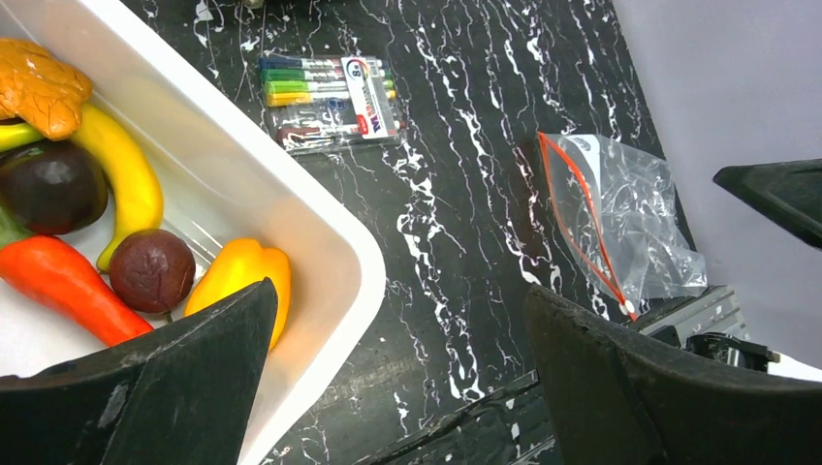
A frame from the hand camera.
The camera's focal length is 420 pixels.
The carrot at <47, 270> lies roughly 26.4 cm from the fingertips.
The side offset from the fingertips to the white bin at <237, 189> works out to 11.9 cm left.
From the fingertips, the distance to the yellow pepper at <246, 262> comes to 19.8 cm.
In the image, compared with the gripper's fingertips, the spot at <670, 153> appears higher.
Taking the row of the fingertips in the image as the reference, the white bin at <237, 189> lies above it.
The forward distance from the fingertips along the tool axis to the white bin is 13.9 cm.
